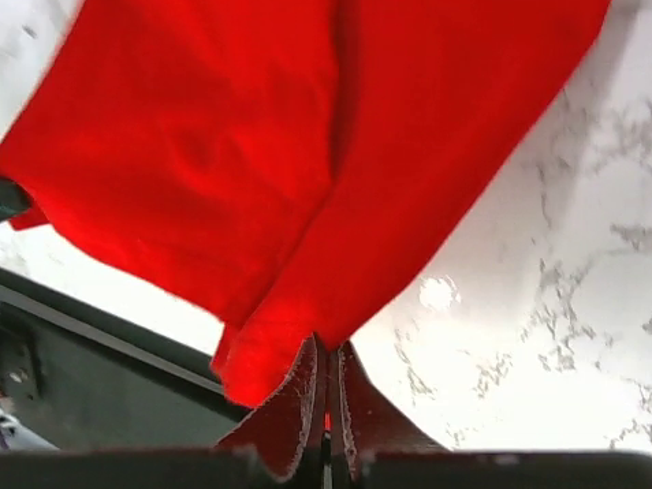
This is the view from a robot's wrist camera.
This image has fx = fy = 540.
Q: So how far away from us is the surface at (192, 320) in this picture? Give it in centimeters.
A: 30 centimeters.
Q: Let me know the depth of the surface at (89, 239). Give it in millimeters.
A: 248 millimeters.
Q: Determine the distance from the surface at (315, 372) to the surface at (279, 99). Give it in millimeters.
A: 134 millimeters.
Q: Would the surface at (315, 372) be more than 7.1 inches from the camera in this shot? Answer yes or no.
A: No.
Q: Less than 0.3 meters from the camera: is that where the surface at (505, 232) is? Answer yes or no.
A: Yes.
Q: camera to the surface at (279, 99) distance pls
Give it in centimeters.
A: 22 centimeters.
